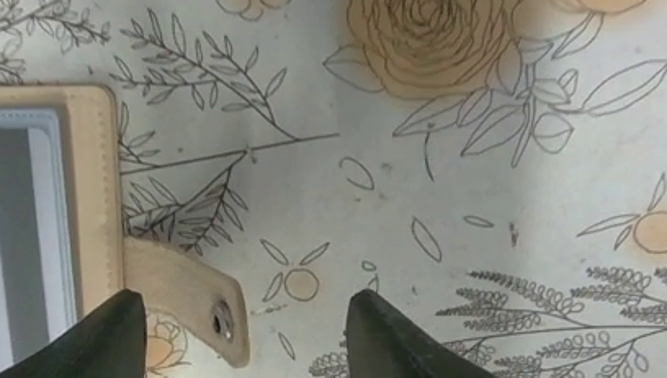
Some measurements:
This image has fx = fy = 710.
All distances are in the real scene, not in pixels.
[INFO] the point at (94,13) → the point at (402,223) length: 10 centimeters
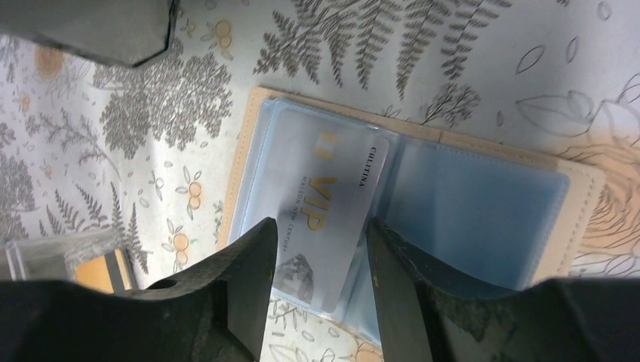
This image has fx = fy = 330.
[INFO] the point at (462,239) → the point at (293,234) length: 8 centimeters
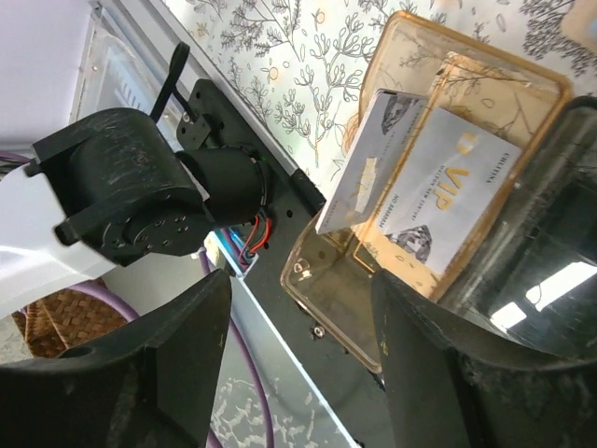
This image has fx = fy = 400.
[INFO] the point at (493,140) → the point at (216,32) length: 24 centimeters
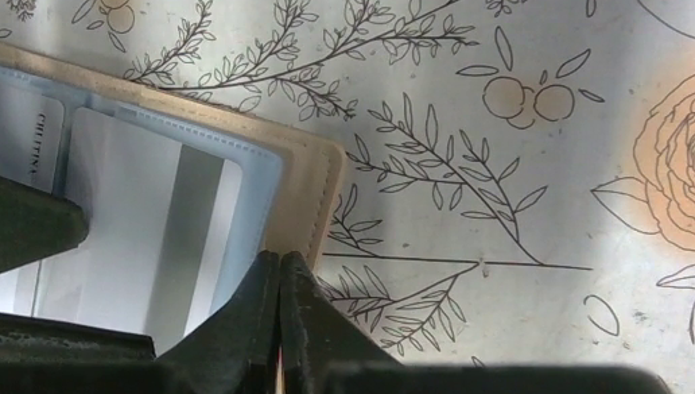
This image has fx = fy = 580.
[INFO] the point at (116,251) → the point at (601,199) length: 13 centimeters
